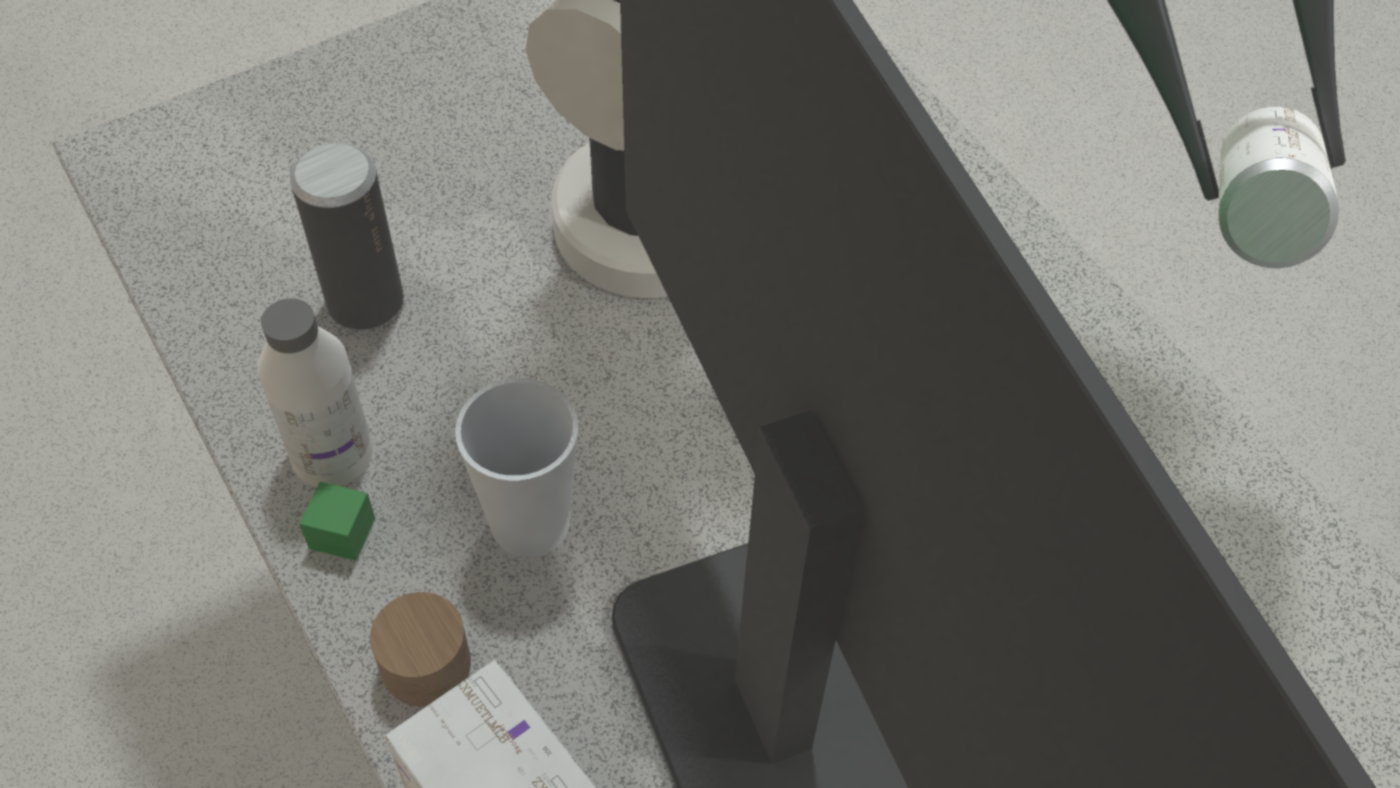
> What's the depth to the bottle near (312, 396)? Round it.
about 89 cm
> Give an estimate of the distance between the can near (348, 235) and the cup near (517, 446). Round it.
about 17 cm
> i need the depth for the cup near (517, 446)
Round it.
about 94 cm
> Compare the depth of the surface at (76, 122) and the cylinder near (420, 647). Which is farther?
the surface at (76, 122)
